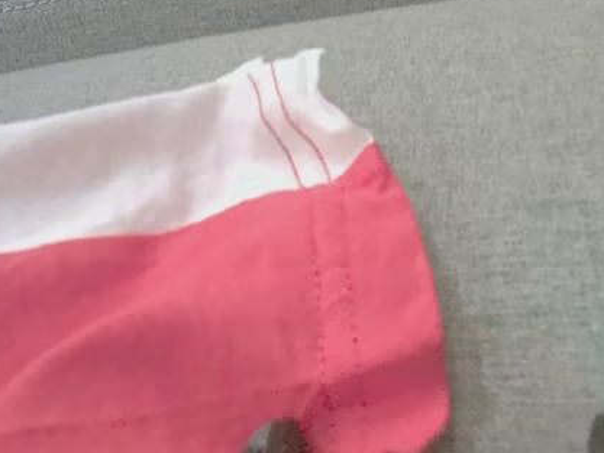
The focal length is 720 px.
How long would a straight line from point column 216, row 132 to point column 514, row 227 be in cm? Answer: 6.4
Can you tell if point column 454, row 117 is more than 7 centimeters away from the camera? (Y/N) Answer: Y.
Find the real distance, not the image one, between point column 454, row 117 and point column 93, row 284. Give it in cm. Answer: 7.9
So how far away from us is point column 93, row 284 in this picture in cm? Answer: 13.3
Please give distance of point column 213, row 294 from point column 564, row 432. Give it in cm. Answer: 6.0
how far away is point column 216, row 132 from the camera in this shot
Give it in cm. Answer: 15.7
